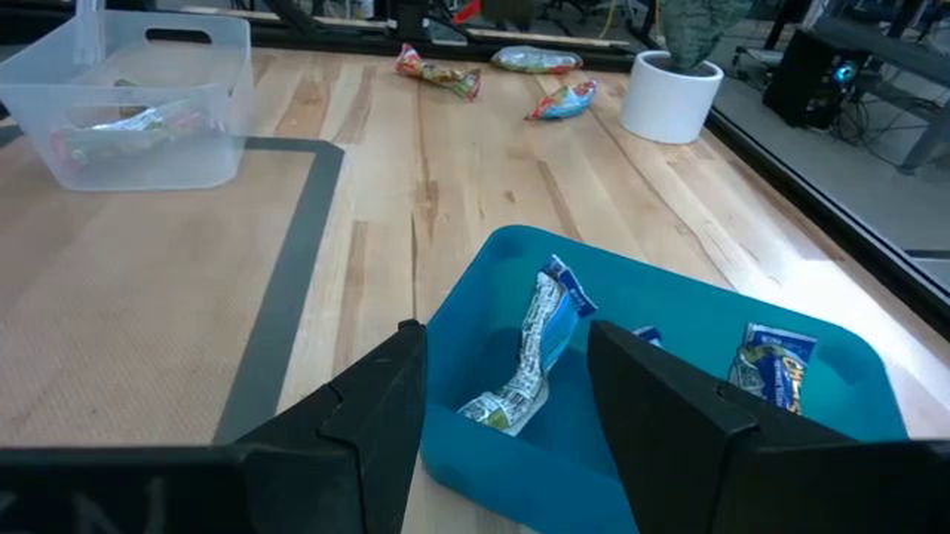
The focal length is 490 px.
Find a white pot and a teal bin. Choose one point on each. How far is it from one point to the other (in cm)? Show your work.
White pot: pixel (668, 101), depth ≈ 51.3 cm
Teal bin: pixel (539, 475), depth ≈ 17.5 cm
Difference across the image ≈ 31.2 cm
Depth difference = 51.3 - 17.5 = 33.8 cm
Straight-line distance = √(difference across the image² + depth difference²) = √(31.2² + 33.8²) = 46.0 cm
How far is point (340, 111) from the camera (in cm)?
51.6
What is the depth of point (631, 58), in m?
0.74
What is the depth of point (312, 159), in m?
0.43
